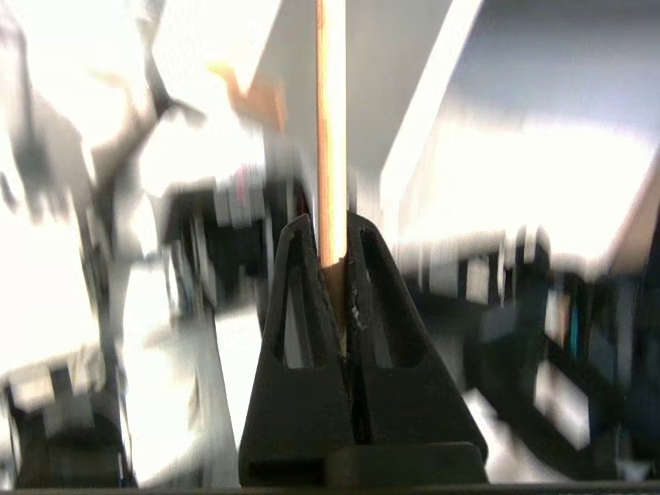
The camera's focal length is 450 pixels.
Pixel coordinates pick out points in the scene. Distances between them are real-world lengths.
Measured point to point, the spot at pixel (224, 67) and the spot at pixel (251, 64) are 2.8 centimetres apart.
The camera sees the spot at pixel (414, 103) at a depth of 33.0 centimetres.
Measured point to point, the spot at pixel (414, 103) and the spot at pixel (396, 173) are 5.1 centimetres apart.
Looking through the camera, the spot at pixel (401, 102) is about 33.6 centimetres away.
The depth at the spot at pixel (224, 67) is 45.3 centimetres.
